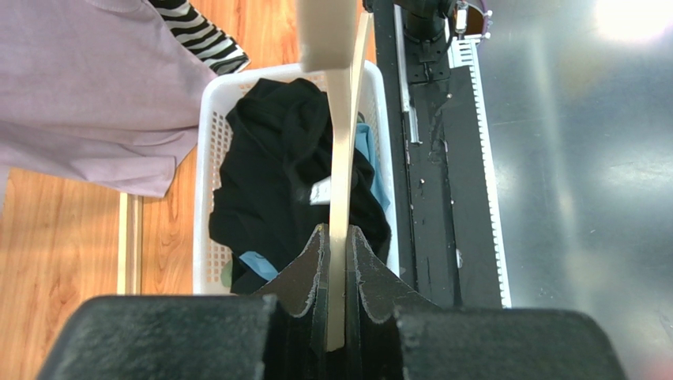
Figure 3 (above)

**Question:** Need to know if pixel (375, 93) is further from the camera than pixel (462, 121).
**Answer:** No

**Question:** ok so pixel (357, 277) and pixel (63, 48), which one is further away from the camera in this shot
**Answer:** pixel (63, 48)

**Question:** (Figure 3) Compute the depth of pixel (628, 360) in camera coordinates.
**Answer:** Roughly 0.45m from the viewpoint.

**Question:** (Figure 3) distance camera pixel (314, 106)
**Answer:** Looks like 0.41m.

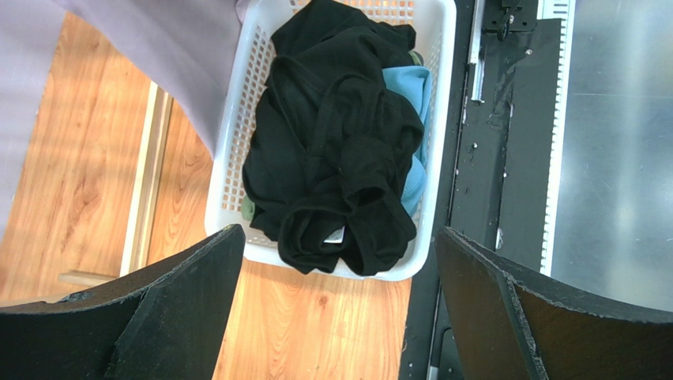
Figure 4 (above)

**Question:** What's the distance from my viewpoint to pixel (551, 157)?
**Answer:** About 0.44m.

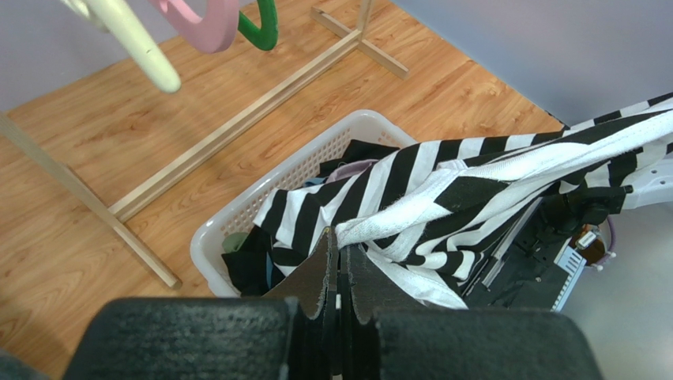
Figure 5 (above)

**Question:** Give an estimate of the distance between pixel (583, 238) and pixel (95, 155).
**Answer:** Looks like 0.85m.

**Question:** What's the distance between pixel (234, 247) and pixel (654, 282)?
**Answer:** Looks like 0.71m.

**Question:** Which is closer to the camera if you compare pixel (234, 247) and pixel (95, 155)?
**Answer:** Pixel (234, 247) is closer to the camera.

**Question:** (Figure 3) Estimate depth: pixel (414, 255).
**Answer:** It's roughly 0.52m from the lens.

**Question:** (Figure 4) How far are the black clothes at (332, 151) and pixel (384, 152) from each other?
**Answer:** That's roughly 0.05m.

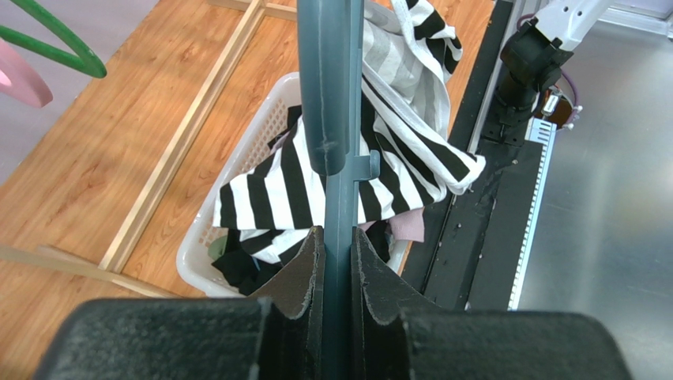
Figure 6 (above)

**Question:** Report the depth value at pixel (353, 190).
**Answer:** Looks like 0.13m.

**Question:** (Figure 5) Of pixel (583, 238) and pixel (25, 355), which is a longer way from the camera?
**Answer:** Pixel (583, 238) is further away.

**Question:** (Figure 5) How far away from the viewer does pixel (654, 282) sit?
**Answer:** Pixel (654, 282) sits about 0.60m away.

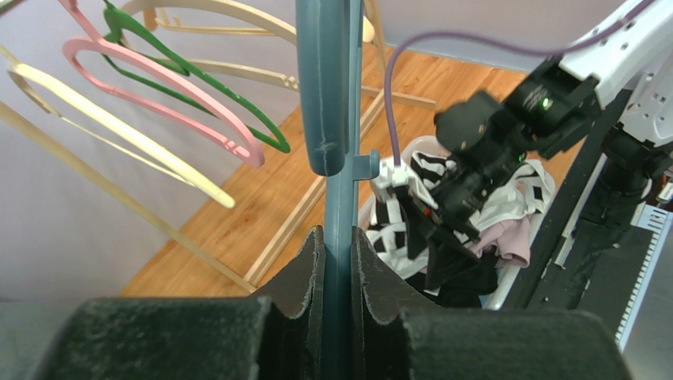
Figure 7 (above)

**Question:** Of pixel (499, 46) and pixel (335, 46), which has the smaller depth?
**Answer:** Should be pixel (335, 46).

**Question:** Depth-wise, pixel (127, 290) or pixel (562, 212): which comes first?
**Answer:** Pixel (562, 212) is in front.

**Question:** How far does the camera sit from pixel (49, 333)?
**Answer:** 0.49m.

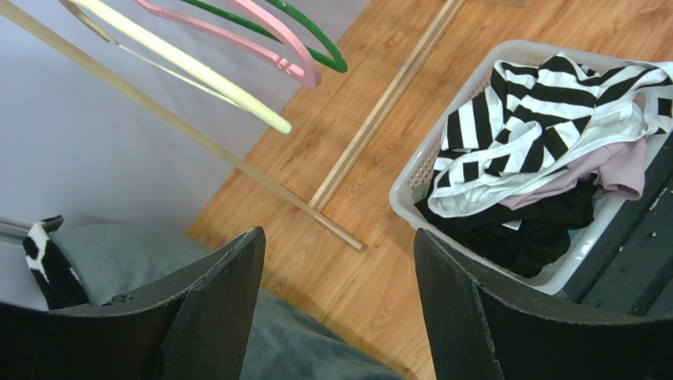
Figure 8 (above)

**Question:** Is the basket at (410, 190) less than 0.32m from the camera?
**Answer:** No

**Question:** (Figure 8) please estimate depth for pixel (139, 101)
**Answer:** The camera is 0.36m from pixel (139, 101).

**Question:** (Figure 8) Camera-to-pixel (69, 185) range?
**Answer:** Close to 0.65m.

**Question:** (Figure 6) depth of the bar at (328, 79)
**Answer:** Roughly 0.09m.

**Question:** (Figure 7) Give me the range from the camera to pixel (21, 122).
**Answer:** Roughly 0.32m from the viewpoint.

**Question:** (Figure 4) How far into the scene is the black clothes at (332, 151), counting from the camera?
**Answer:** 0.33m, roughly.

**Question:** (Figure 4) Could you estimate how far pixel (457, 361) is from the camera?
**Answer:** Looks like 0.43m.

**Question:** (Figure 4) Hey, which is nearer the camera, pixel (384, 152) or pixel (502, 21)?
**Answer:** That would be pixel (384, 152).

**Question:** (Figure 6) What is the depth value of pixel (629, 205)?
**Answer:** It's 0.53m away.

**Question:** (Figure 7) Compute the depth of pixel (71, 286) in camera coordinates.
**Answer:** Depth: 0.72m.

